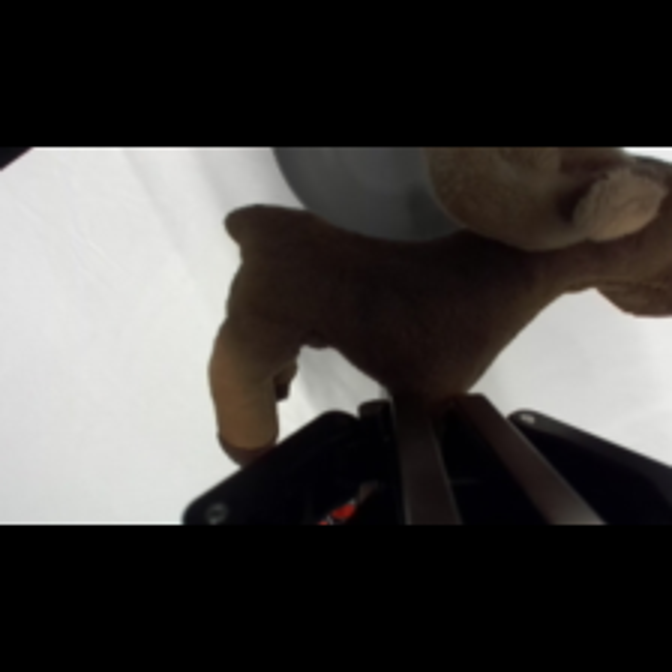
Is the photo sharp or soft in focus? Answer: The photo is soft and slightly blurry.
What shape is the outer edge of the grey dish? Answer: Curved, like part of a circle
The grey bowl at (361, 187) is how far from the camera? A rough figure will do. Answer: about 295mm
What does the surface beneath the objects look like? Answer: A plain white surface
